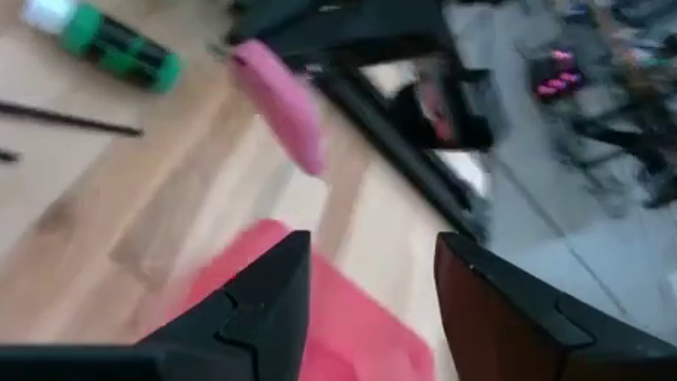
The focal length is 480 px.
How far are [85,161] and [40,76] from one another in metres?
0.062

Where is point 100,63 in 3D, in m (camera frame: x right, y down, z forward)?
(-0.163, -0.087, 0.318)

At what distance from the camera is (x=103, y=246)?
0.936 feet

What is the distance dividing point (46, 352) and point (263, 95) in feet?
0.449

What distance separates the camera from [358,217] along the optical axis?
48.4cm

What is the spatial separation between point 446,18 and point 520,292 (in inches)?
5.61

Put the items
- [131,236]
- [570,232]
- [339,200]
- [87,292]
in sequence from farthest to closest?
[570,232] > [339,200] > [131,236] > [87,292]

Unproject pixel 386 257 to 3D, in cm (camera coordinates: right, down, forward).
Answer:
(4.8, 6.8, 49.2)

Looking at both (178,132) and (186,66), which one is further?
(186,66)

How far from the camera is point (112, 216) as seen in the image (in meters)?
0.296

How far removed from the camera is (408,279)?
1.657ft

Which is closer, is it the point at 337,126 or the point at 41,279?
the point at 41,279

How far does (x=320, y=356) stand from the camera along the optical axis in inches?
14.77

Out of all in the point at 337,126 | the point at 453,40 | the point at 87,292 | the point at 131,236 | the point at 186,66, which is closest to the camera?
the point at 453,40

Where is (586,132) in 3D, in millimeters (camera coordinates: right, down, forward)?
(2417, -566, 4632)

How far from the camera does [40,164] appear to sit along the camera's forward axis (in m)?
0.275

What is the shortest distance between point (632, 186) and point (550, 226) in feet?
4.957

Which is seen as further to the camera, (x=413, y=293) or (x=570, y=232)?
(x=570, y=232)

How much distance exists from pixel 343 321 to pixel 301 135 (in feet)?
0.760

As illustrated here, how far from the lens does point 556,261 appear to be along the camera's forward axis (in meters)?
3.562

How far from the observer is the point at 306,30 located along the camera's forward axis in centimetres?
17.0

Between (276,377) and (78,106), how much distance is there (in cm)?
29.7

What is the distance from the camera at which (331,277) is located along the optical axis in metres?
0.332
